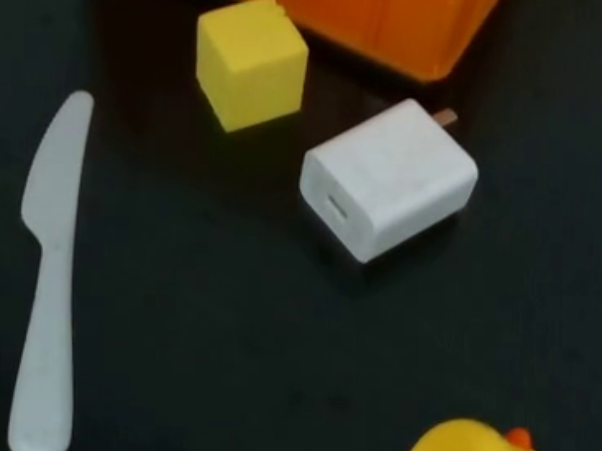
the charger at (392, 176) range from camera	16in
